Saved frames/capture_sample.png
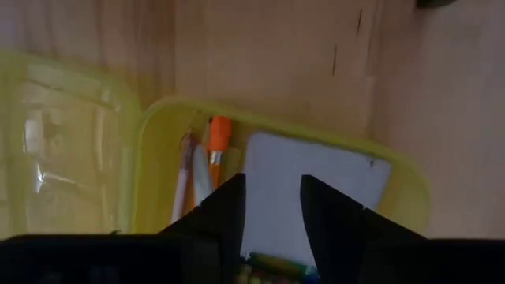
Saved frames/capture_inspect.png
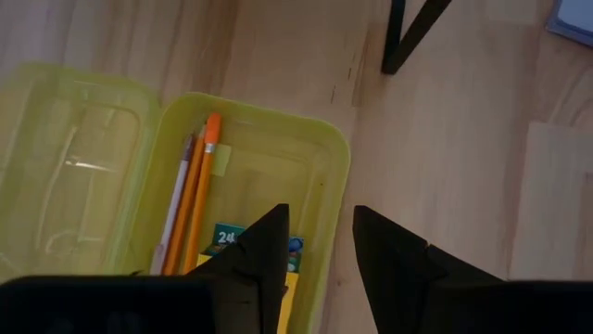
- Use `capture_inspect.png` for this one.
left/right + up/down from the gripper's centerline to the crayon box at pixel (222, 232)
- The offset is 7.0 cm to the left and 7.1 cm down.
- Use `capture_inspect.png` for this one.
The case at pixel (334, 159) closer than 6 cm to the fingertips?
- No.
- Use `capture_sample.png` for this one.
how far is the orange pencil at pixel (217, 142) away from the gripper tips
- 5.6 cm from the fingertips.
